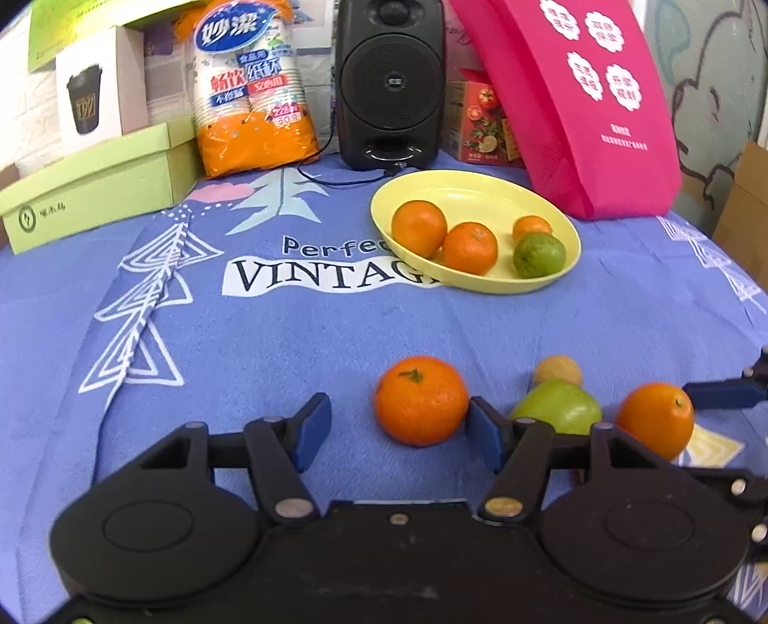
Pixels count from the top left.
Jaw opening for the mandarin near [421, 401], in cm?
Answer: 3.7
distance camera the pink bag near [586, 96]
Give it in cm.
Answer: 32.3
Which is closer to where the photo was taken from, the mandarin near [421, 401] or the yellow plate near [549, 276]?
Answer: mandarin
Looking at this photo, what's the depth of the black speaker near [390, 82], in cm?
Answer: 33.1
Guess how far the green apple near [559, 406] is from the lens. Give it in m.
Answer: 0.123
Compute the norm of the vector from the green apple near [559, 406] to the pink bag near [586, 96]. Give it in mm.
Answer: 393
